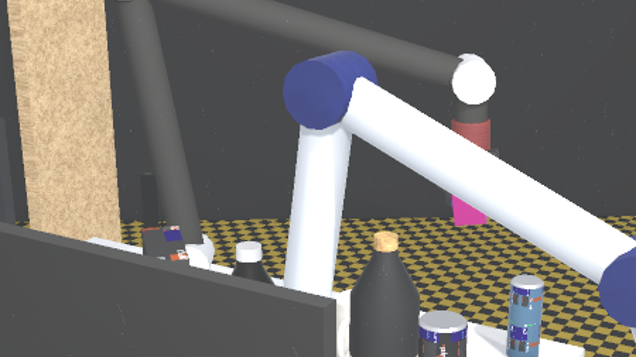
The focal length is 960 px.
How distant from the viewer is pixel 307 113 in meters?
0.967

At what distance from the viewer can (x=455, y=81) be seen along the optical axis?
5.125 feet

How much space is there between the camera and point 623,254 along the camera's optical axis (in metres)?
0.855

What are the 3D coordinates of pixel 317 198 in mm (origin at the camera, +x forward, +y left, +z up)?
(1002, 0, -21)

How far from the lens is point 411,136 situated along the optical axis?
93.1 centimetres

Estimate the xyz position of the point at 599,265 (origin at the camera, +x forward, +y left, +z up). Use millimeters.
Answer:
(866, -259, -81)

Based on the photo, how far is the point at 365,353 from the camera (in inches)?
46.52

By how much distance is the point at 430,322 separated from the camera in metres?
1.407

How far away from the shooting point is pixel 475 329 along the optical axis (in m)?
1.636

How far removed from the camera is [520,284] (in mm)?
1482

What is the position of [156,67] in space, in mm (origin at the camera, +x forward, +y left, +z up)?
(1589, 257, 178)

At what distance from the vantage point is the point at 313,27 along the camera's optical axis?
1.559 m
